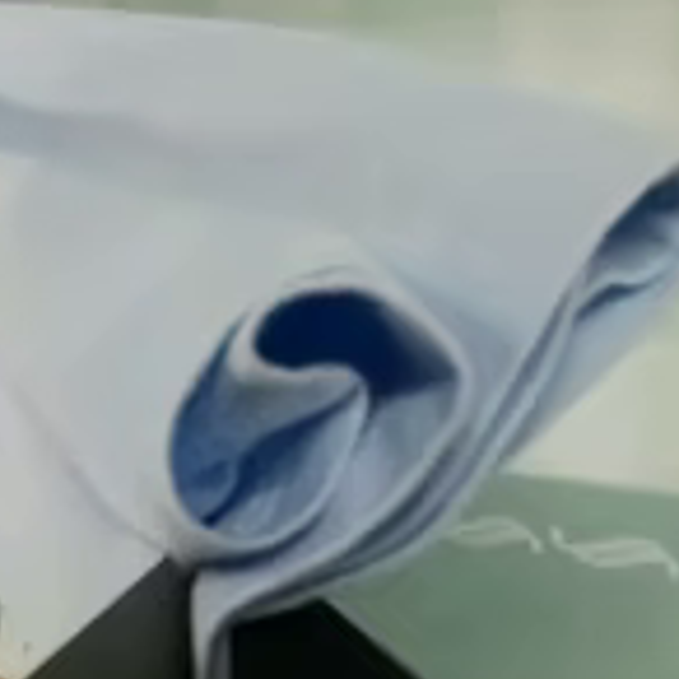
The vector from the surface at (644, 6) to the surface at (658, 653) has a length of 16.4 cm.
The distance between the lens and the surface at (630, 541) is 29.0 cm.
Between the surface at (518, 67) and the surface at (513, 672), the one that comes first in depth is the surface at (518, 67).
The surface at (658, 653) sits 29.3 cm from the camera.
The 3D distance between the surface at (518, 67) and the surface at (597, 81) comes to 1.9 cm.
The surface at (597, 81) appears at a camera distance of 26.1 cm.
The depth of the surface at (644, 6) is 25.3 cm.
